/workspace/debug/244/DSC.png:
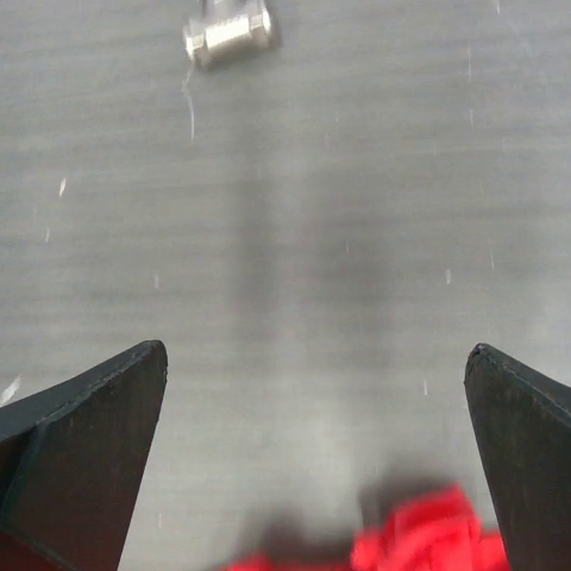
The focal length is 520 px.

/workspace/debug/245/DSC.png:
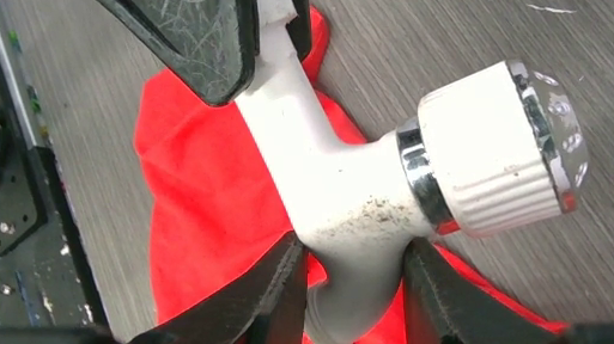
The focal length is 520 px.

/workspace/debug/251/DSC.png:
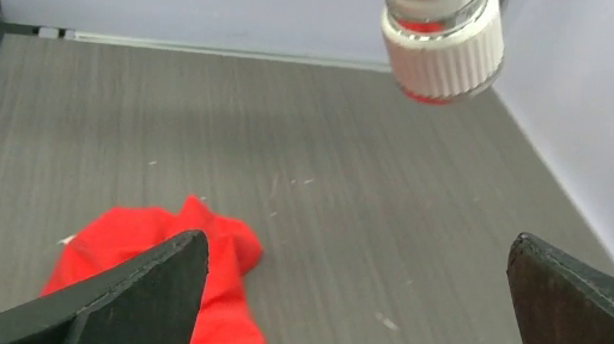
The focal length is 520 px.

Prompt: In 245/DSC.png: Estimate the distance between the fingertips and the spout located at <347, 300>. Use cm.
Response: 2 centimetres from the fingertips.

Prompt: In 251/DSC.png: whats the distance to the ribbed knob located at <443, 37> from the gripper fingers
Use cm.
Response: The gap is 6 centimetres.

